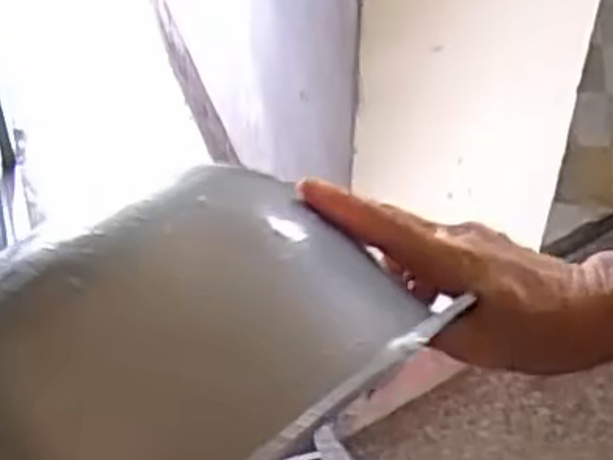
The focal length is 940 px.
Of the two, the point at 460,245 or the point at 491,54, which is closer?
the point at 460,245

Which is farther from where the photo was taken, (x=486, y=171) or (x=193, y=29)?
(x=193, y=29)

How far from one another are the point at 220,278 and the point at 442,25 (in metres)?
0.760

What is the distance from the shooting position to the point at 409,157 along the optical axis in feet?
3.801

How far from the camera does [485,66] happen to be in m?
1.160

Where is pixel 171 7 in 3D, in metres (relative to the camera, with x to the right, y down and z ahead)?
(-0.265, -0.436, 1.835)

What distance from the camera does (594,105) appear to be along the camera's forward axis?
1.882 metres

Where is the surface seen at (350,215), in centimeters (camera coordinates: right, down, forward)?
(1.9, -0.6, 42.8)

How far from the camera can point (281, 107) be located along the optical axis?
135.0 centimetres

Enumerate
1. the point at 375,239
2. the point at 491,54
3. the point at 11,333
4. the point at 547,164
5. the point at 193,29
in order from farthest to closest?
1. the point at 193,29
2. the point at 547,164
3. the point at 491,54
4. the point at 375,239
5. the point at 11,333

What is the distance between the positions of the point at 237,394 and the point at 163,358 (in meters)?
0.035

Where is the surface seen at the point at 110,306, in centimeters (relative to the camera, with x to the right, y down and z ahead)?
(-7.7, 3.0, 36.2)

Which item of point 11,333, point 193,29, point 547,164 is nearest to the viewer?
point 11,333

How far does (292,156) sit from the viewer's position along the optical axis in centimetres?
142.7

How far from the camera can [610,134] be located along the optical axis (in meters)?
1.854

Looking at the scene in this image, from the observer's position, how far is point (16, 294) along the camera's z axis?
13.73 inches

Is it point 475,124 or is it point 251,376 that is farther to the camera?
point 475,124

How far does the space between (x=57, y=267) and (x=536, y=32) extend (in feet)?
3.136

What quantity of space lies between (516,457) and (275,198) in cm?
111.3

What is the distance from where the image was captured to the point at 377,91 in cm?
106.1

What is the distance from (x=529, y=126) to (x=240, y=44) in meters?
0.471

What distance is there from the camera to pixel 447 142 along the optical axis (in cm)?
117.5

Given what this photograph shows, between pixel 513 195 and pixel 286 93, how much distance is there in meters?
0.338
